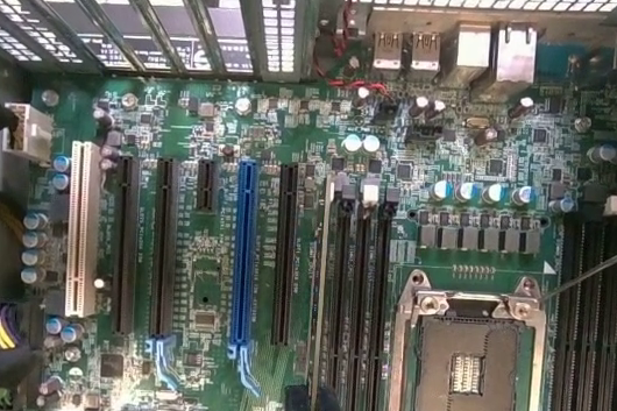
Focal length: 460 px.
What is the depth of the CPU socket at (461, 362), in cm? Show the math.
Actual size ≈ 7.6 cm
Edge pixels: (393, 358), (543, 367)
Size in pixels = √((543 − 393)² + (367 − 358)²) = 150 px
Depth = focal length × actual size / size in pixels = 460 × 7.6 / 150 = 23.3 cm
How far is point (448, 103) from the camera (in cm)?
22.7
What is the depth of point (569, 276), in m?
0.224
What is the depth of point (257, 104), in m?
0.230
